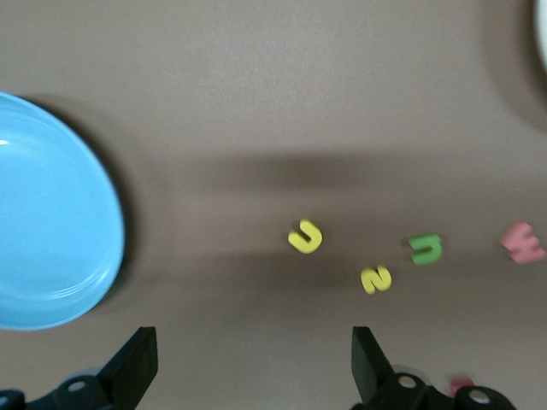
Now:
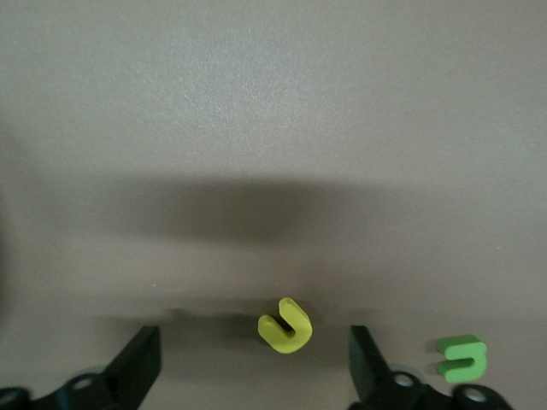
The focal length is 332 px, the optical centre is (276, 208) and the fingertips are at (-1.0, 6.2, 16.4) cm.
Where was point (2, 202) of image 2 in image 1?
[136, 180]
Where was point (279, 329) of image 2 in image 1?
[301, 238]
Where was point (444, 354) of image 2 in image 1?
[410, 245]
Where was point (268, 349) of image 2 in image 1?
[296, 252]
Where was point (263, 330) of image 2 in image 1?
[291, 239]
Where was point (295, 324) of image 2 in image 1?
[311, 234]
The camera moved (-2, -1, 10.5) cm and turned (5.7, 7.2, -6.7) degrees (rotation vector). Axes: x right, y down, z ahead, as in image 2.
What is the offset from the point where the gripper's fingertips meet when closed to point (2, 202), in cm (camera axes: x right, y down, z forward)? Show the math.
Same point in image 1: (136, 180)
Lens distortion: small
Corrected for the turn = (136, 180) rotated by (-5.7, -7.2, 6.7) degrees = (88, 193)
Shift in x = 88 - 2 = 86 px
Pixels from centre = 88 - 276 = -188 px
Depth = (focal length * move right - pixels from centre * move ahead) / shift = (332 * (-2) - (-188) * 10.5) / 86 = (-664 - (-1974)) / 86 = 1310 / 86 = 15.2 cm
Right of the camera = (x - centre x) * depth / focal length = (2 - 276) * 15.2 / 332 = -12.5 cm
Down from the camera = (y - centre y) * depth / focal length = (202 - 208) * 15.2 / 332 = -0.3 cm
From the fingertips = (right, down, depth) - fingertips = (-12.5, -0.3, 15.2) - (-1.0, 6.2, 16.4) = (-11.5, -6.5, -1.2) cm
If I closed now, would that point be between the fingertips? no
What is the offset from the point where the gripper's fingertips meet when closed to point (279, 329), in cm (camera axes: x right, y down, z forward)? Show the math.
Same point in image 1: (301, 238)
Lens distortion: small
Corrected for the turn = (301, 238) rotated by (-5.7, -7.2, 6.7) degrees = (254, 272)
Shift in y = 272 - 329 = -57 px
Pixels from centre = 272 - 208 = 64 px
Depth = (focal length * move down - pixels from centre * move ahead) / shift = (332 * (-1) - 64 * 10.5) / (-57) = (-332 - 672) / (-57) = -1004 / (-57) = 17.6 cm
Right of the camera = (x - centre x) * depth / focal length = (279 - 276) * 17.6 / 332 = 0.2 cm
Down from the camera = (y - centre y) * depth / focal length = (329 - 208) * 17.6 / 332 = 6.4 cm
From the fingertips = (right, down, depth) - fingertips = (0.2, 6.4, 17.6) - (-1.0, 6.2, 16.4) = (1.2, 0.2, 1.2) cm
If I closed now, would that point be between the fingertips? maybe
